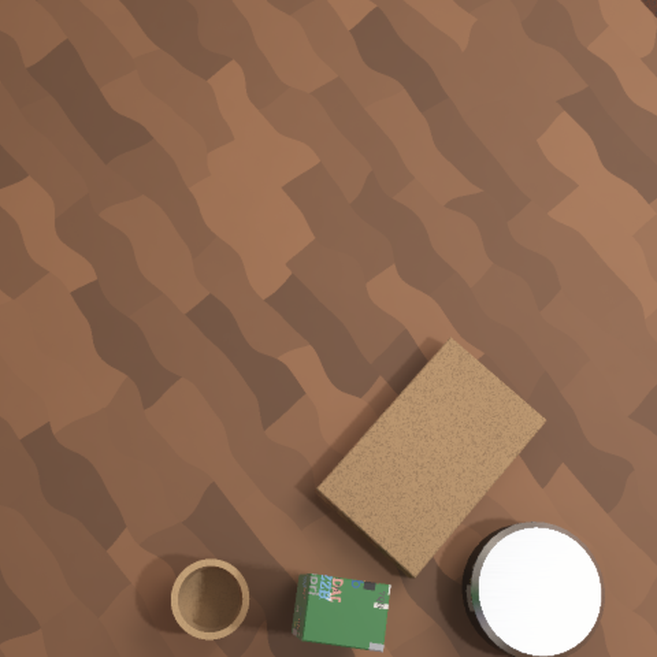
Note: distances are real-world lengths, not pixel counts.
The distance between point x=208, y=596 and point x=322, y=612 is 11.5 centimeters.
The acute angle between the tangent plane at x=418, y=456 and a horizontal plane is 0 degrees.
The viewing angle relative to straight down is 14 degrees.
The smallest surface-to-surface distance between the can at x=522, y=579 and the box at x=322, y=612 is 6.0 centimeters.
